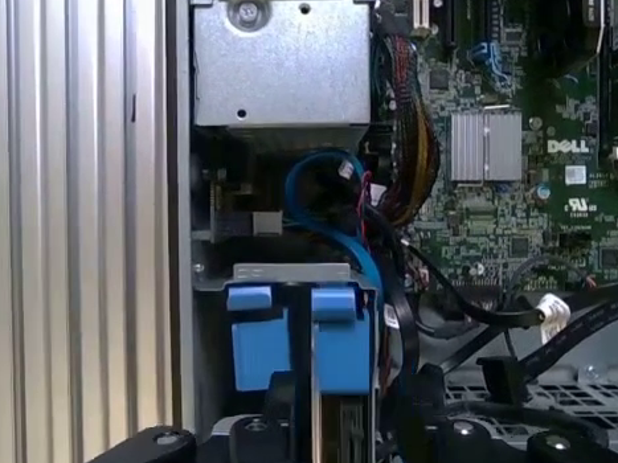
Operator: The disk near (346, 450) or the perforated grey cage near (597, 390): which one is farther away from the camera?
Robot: The perforated grey cage.
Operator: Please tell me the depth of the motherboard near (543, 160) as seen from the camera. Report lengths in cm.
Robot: 32.8cm.
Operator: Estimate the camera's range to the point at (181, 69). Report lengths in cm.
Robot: 18.1cm.
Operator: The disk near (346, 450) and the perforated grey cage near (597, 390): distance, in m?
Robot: 0.207m.
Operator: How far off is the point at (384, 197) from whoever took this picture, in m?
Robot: 0.279m.
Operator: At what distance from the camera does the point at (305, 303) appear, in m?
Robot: 0.202m.
